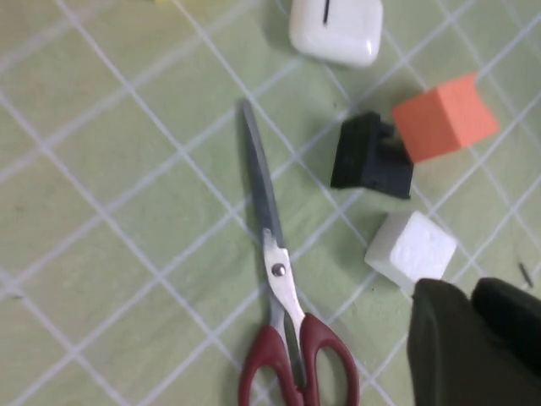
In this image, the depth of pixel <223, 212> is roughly 26 centimetres.
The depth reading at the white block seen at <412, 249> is 26 centimetres.
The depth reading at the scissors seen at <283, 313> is 26 centimetres.
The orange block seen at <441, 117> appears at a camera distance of 25 centimetres.
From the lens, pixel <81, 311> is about 23 centimetres away.
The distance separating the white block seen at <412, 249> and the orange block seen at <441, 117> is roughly 7 centimetres.
